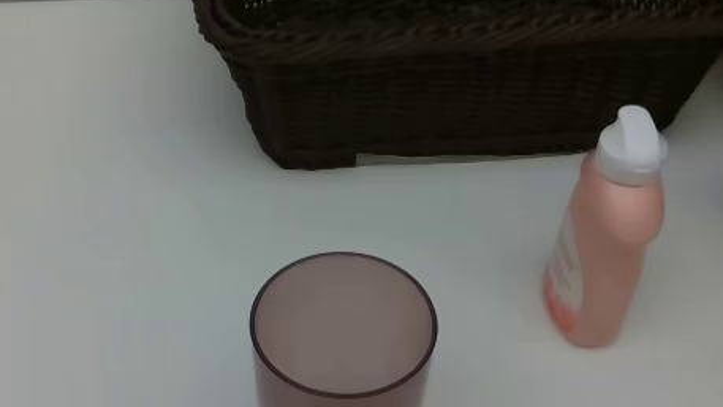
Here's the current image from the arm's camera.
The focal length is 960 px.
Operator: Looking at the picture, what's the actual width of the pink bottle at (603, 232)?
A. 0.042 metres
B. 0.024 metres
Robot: A. 0.042 metres
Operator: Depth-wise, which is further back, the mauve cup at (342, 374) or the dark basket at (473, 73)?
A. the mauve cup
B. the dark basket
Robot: B. the dark basket
